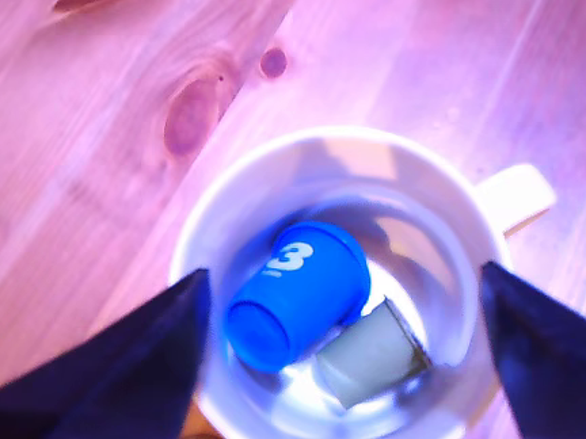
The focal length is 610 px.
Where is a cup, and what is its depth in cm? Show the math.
Position in the image: (309, 289)
Opposite edges: (226, 337), (360, 248)
Size in pixels = sqrt((360 - 226)**2 + (337 - 248)**2) = 161 px
Actual size ~ 4.7 cm
Depth = focal length * actual size / size in pixels = 610 * 4.7 / 161 = 17.8 cm
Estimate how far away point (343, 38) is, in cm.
26.2
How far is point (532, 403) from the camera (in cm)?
10.1
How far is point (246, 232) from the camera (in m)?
0.17
